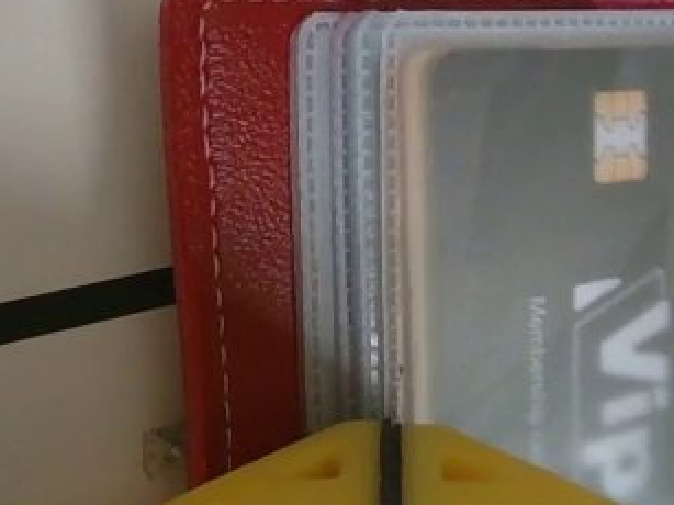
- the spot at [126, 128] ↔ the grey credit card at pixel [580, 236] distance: 5.3 cm
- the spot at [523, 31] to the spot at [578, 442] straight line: 5.0 cm
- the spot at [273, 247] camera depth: 8.8 cm
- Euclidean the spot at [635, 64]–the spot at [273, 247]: 4.9 cm
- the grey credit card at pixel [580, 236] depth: 10.2 cm
